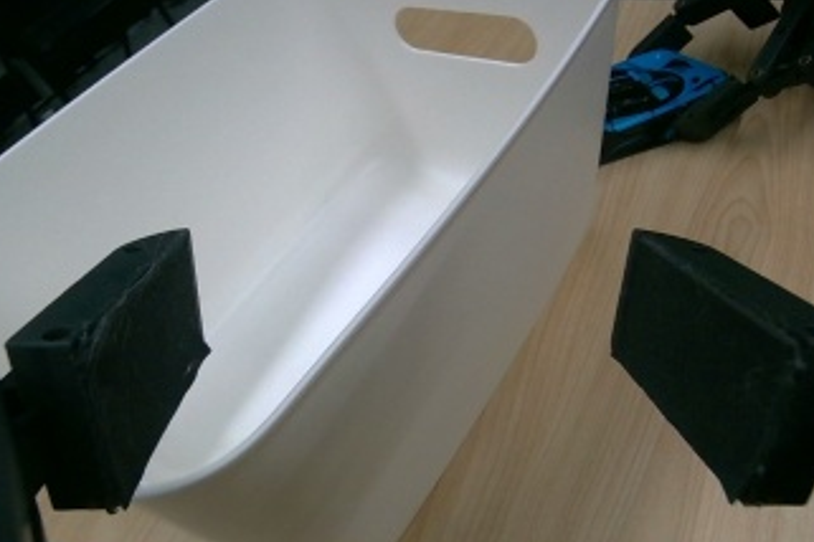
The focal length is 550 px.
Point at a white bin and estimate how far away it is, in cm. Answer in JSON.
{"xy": [368, 165], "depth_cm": 37.0}
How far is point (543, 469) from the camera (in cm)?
23.9
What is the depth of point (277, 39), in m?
0.31
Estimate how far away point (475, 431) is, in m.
0.26
